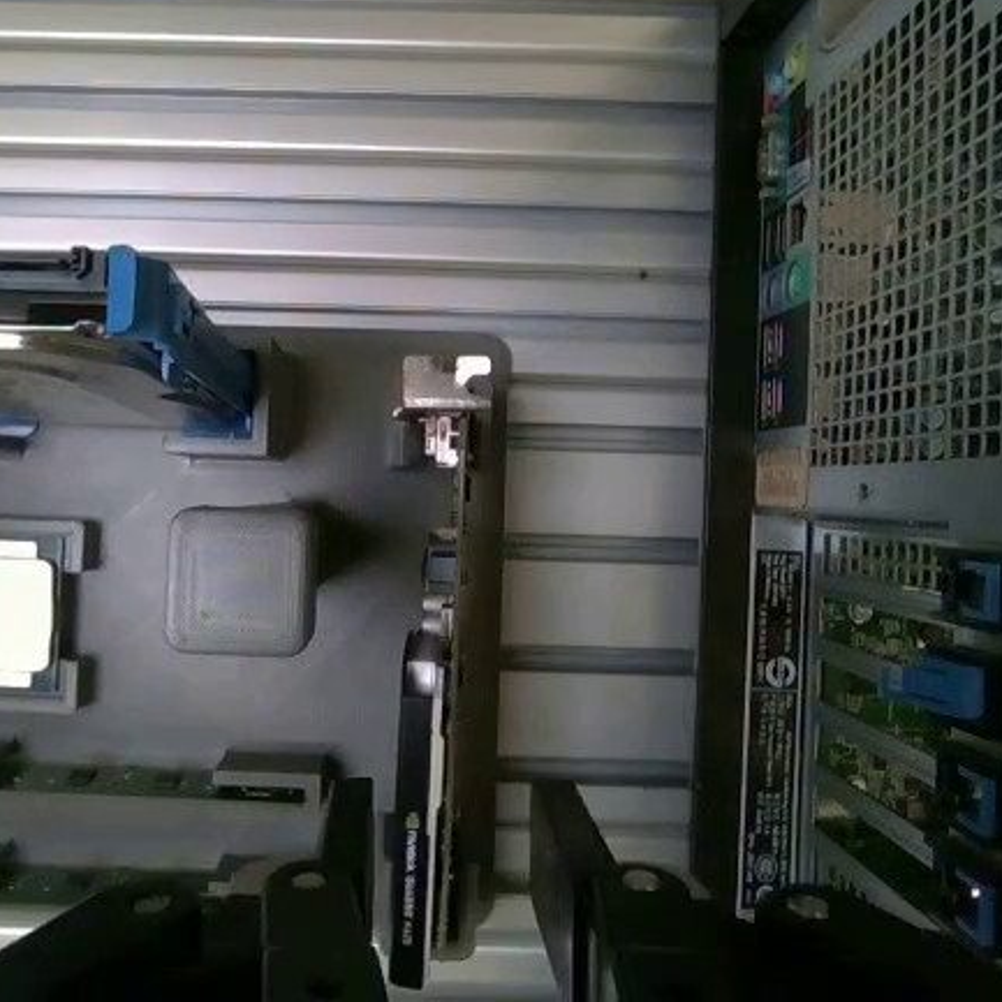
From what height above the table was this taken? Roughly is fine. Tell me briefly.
It's 0.33 m up.
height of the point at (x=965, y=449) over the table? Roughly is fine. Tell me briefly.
Its height is 0.13 m.
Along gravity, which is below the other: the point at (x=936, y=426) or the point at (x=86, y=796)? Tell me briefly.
It's the point at (x=86, y=796).
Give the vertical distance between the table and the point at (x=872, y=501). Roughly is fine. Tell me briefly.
Its height is 0.09 m.
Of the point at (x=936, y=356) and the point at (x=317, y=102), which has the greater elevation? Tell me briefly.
The point at (x=936, y=356) is higher.
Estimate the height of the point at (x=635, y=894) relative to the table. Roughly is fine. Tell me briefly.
Its height is 0.22 m.
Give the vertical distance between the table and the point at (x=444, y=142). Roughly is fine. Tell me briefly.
Its height is 0.00 m.
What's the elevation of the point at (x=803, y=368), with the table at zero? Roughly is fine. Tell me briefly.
Its height is 0.05 m.
